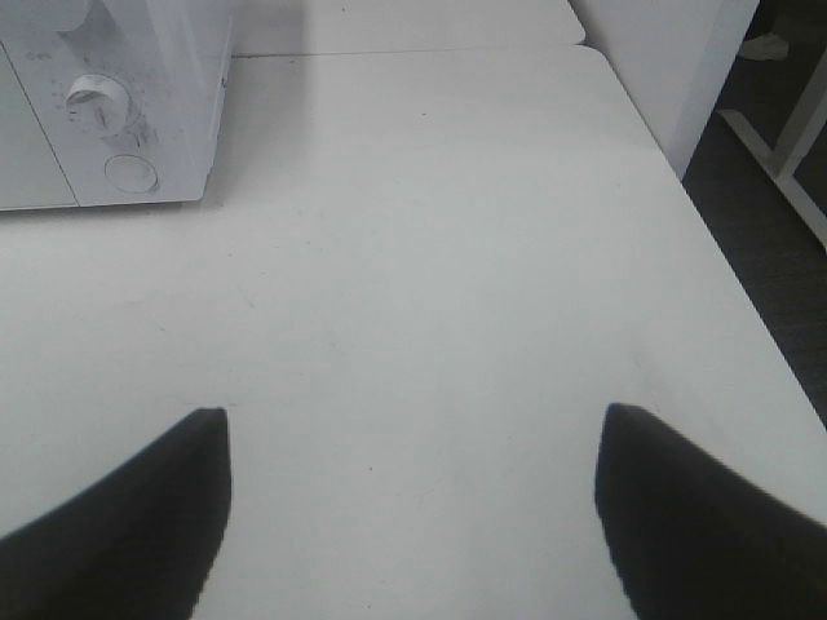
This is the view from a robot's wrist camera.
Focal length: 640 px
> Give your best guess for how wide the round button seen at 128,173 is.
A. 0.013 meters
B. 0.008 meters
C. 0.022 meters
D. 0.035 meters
D.
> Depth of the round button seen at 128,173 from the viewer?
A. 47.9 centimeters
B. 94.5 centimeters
A.
